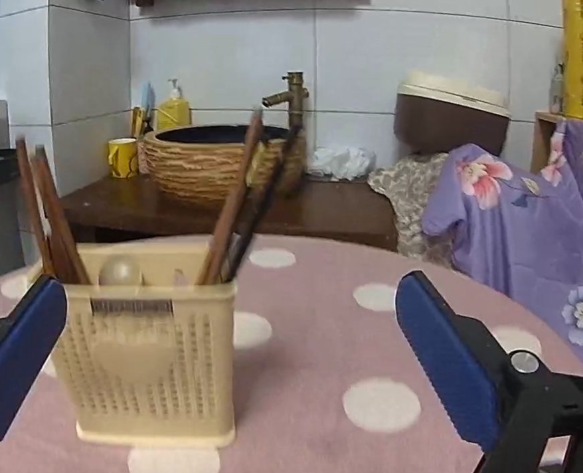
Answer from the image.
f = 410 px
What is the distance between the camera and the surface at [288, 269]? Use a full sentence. The picture puts the surface at [288, 269] at a depth of 61.5 cm.
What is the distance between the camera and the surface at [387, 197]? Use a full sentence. The picture puts the surface at [387, 197] at a depth of 96.4 cm.
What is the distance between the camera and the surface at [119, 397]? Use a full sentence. The picture puts the surface at [119, 397] at a depth of 27.4 cm.
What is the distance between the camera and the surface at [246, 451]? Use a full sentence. The picture puts the surface at [246, 451] at a depth of 30.5 cm.
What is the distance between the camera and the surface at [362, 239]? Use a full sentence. The picture puts the surface at [362, 239] at a depth of 76.1 cm.
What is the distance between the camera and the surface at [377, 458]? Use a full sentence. The picture puts the surface at [377, 458] at a depth of 29.6 cm.
